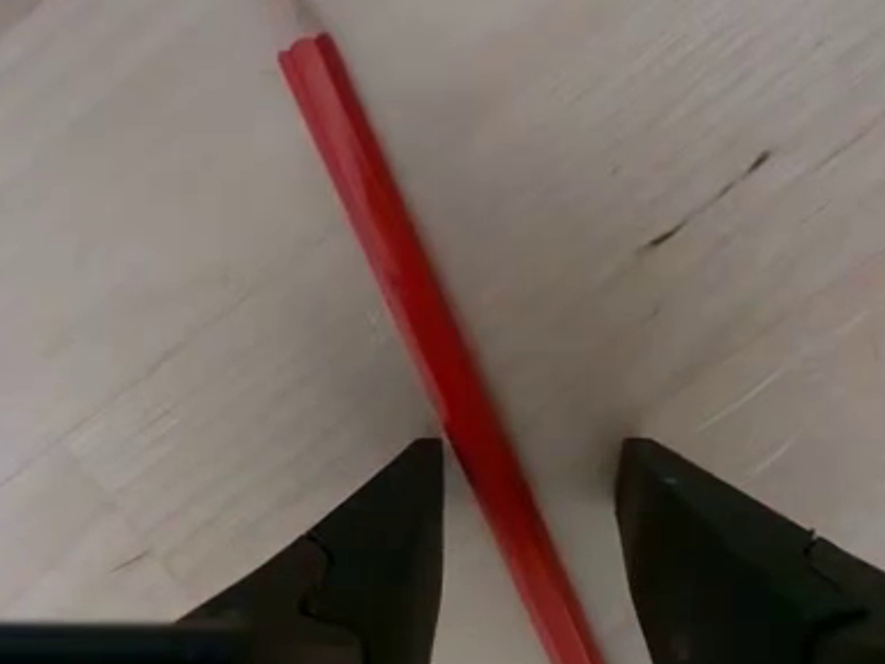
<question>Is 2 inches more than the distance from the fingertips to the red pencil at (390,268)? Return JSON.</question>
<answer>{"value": true}</answer>
